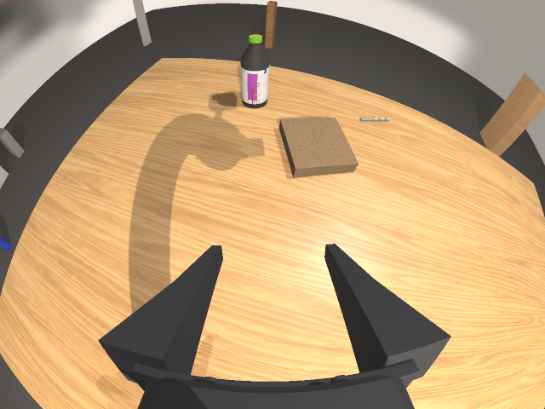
[request] Need to know the nearer one: the bottle at (x=255, y=73) or point (x=401, y=91).
[reply] the bottle at (x=255, y=73)
[request] Point (x=282, y=283) further away than point (x=69, y=173)?
[reply] no
[request] Checking: how far is point (x=92, y=357) from my camera right now?
[reply] 251 mm
[request] What's the straight distance from the bottle at (x=255, y=73) over to the box at (x=316, y=146)?
[reply] 225 mm
[request] Distance, point (x=401, y=91) to point (x=248, y=204)?
[reply] 2305 mm
